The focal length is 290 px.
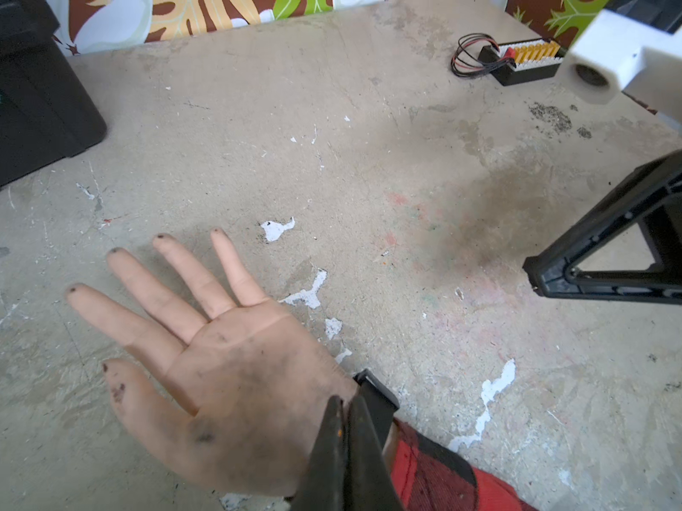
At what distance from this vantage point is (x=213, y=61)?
37.3 centimetres

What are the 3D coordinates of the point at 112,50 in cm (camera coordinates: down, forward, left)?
(-24.2, 36.6, 28.8)

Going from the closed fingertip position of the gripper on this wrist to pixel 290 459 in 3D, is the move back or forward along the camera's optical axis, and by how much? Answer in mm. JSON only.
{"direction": "forward", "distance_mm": 35}

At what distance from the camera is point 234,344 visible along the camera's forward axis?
0.161 metres

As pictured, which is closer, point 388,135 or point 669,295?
point 669,295

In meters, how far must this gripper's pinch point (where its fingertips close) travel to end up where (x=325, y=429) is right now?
0.019

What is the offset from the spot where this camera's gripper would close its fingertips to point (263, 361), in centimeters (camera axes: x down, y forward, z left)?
(0.5, 6.1, 4.4)

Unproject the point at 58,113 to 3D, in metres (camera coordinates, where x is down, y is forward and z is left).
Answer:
(-0.114, 0.251, 0.242)

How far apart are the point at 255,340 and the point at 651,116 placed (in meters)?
0.589

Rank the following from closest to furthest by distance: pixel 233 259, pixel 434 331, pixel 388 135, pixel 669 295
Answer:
pixel 669 295, pixel 233 259, pixel 434 331, pixel 388 135

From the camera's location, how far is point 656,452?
7.89 inches

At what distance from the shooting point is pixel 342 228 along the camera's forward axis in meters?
0.267

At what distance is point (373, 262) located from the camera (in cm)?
25.4

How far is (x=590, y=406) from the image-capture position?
0.693ft

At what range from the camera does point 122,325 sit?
158 mm

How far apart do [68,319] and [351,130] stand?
0.299 metres

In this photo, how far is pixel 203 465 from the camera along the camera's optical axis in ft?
0.405

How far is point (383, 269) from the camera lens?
0.251m

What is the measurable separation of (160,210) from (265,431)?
0.698ft

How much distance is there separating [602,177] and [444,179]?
0.197 metres

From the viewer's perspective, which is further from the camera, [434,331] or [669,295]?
[434,331]

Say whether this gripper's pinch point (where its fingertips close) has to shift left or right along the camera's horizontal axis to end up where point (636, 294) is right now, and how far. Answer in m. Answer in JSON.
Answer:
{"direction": "right", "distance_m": 0.137}

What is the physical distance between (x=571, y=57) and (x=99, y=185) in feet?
1.207

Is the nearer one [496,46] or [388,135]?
[388,135]

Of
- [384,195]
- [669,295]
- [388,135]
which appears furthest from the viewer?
[388,135]

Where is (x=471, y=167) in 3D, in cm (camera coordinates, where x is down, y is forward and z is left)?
(-9.3, 31.7, -14.7)

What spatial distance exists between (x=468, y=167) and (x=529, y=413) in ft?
0.749
